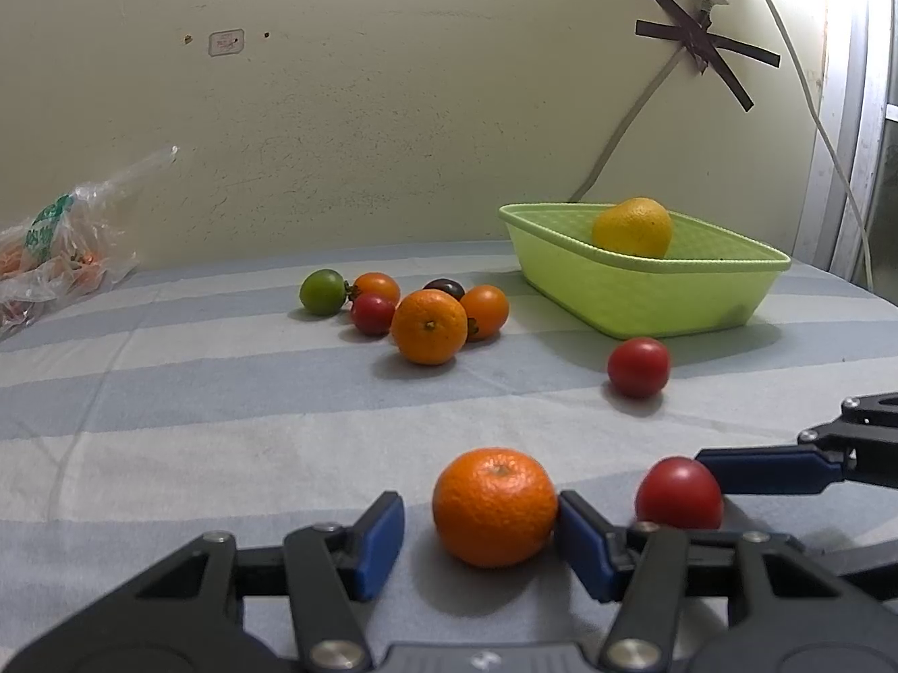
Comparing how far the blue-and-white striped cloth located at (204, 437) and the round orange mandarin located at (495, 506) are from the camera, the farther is the blue-and-white striped cloth.
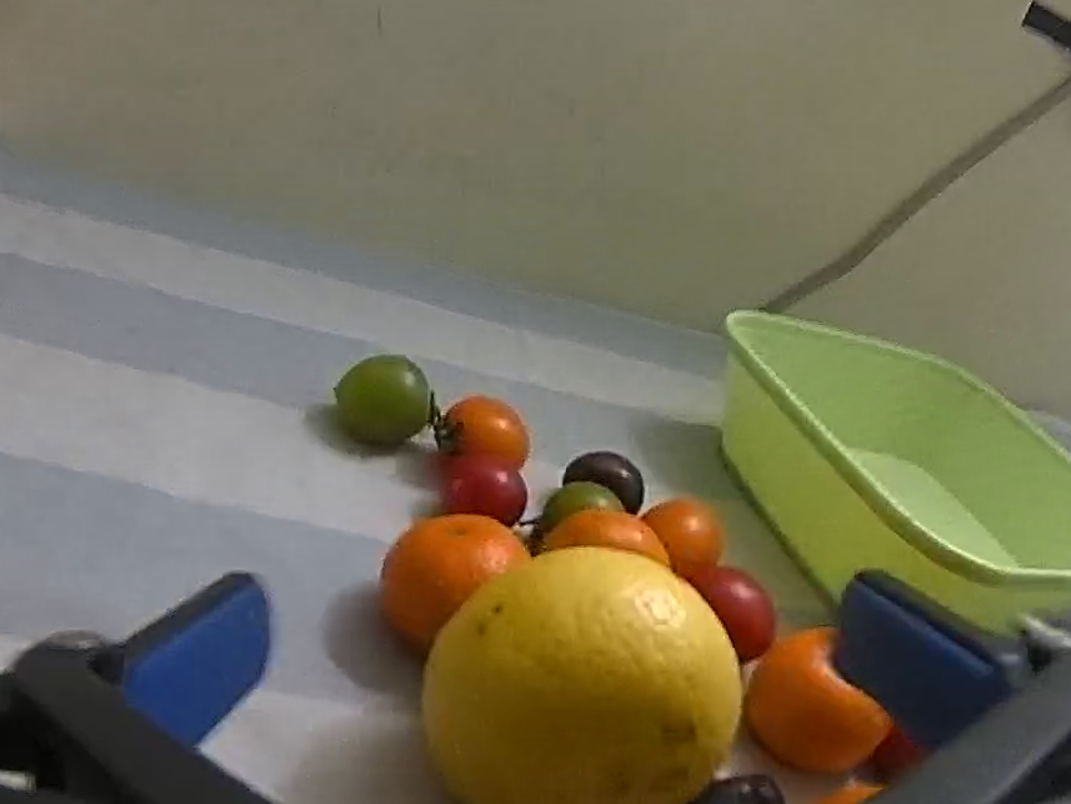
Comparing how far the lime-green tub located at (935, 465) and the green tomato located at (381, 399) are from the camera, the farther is the lime-green tub.
